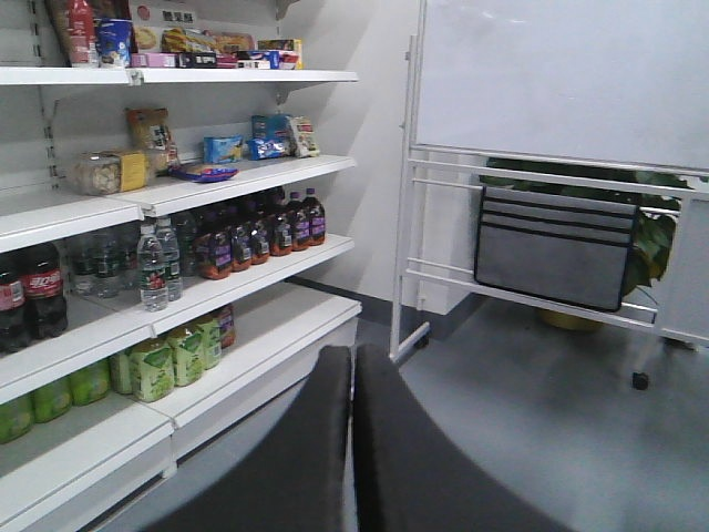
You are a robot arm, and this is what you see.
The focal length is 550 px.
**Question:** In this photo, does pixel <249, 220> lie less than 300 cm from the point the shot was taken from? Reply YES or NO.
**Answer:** YES

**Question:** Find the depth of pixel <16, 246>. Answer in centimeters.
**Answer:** 104.4 cm

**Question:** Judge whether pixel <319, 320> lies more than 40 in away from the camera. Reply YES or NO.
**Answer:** YES

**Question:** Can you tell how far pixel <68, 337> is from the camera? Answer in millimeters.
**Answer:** 1272 mm

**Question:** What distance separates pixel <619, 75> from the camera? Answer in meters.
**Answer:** 1.327 m

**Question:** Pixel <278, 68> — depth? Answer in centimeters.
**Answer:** 163.5 cm

